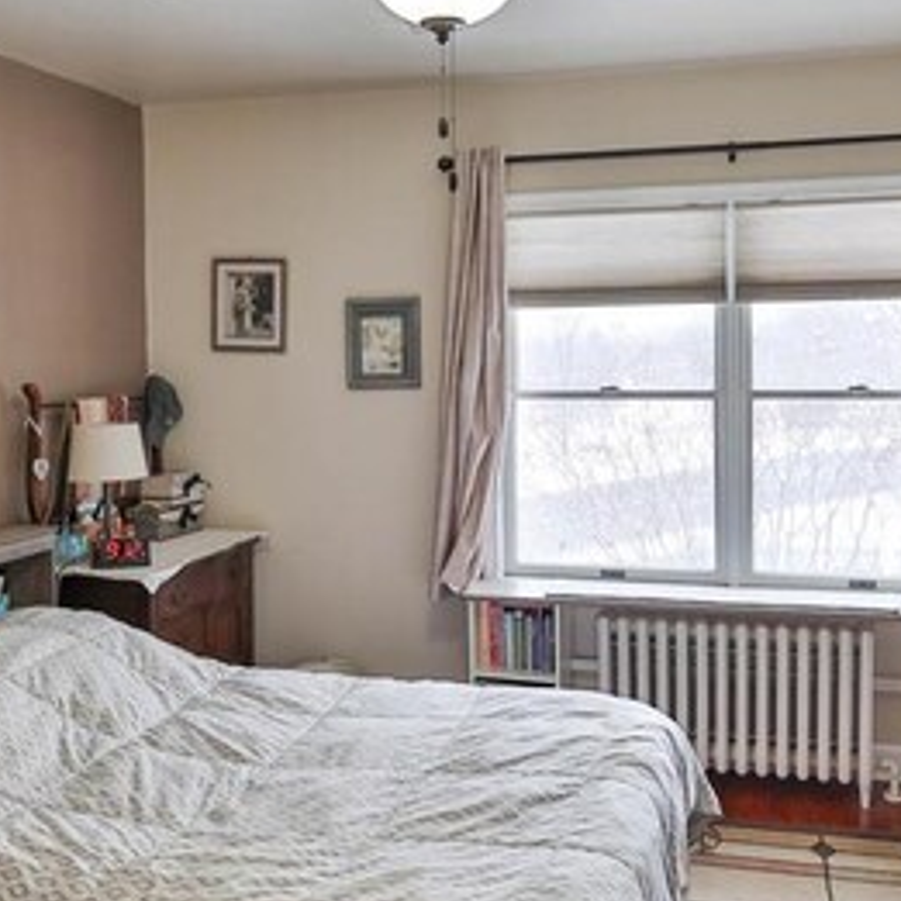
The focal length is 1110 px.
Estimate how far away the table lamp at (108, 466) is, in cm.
378.3
